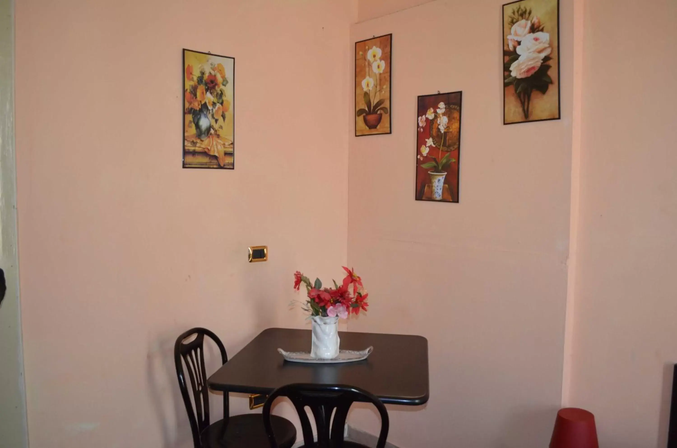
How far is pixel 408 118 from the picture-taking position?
9.29 ft

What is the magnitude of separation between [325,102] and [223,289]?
4.04 feet

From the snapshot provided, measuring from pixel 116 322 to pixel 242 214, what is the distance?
2.61ft

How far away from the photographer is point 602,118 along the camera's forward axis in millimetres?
2223

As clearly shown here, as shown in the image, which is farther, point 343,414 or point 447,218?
point 447,218

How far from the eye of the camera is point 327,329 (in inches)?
81.1

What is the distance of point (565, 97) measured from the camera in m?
2.24

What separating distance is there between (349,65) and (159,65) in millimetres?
1194

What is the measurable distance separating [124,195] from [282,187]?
34.1 inches

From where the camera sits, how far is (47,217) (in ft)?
6.72

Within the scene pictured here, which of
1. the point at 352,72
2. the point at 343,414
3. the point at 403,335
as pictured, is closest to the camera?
the point at 343,414

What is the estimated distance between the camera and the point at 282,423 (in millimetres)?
2270

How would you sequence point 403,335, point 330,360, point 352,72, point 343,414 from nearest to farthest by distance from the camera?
point 343,414, point 330,360, point 403,335, point 352,72

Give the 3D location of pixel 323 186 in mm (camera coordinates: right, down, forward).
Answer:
(-92, -224, 3035)

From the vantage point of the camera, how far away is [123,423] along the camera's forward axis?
89.7 inches

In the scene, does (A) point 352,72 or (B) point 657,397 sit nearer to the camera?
(B) point 657,397

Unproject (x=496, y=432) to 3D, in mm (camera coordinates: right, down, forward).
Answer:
(782, 1032, 2529)

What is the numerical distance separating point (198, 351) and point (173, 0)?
1666 millimetres

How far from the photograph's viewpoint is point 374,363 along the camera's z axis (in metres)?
2.05

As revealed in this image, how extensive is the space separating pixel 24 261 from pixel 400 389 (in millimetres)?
1526

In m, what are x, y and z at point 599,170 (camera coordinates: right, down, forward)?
(1.14, -0.24, 2.24)

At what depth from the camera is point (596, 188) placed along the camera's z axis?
225 centimetres

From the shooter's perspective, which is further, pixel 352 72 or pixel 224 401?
pixel 352 72
